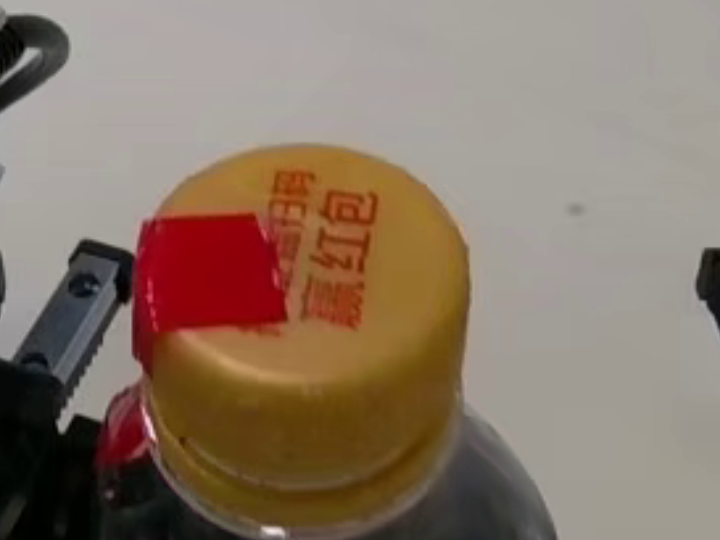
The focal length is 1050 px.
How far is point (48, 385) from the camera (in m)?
0.16
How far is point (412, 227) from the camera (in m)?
0.09
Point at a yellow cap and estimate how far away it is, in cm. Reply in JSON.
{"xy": [301, 422], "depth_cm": 8.2}
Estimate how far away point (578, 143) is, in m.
0.36
